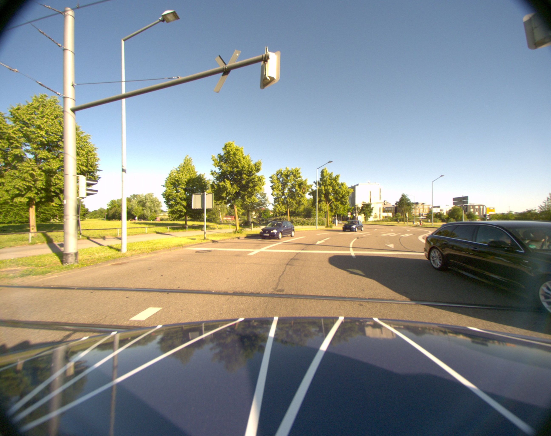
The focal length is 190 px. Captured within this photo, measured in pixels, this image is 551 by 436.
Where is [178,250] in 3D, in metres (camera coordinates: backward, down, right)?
(-10.29, 1.59, -5.24)

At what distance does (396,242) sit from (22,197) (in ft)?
82.8

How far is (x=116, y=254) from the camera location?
8.95 meters

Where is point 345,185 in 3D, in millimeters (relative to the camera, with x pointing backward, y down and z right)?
(-32999, -5811, 11698)

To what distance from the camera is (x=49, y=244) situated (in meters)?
11.9

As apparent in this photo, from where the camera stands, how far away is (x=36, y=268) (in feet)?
21.7

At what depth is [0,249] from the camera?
1018cm

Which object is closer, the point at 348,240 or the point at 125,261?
the point at 125,261

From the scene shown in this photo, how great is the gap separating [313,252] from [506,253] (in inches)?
269

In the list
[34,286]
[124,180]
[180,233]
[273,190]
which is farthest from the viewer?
[273,190]

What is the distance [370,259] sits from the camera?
844 centimetres

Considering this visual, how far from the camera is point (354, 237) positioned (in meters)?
20.4

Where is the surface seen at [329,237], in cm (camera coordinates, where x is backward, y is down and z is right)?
(-2057, 178, 559)

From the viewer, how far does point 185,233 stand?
20.6 metres

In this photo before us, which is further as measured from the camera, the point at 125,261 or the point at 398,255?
the point at 398,255

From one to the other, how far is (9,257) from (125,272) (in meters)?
7.32

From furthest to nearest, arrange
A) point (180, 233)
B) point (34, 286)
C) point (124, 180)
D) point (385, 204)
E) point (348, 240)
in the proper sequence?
point (385, 204)
point (180, 233)
point (348, 240)
point (124, 180)
point (34, 286)

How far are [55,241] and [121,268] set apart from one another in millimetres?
10564

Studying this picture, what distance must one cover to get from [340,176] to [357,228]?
1120cm

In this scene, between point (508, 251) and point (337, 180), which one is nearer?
point (508, 251)

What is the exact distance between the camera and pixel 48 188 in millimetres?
12612

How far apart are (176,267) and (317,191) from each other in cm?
2828

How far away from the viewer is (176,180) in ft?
72.8
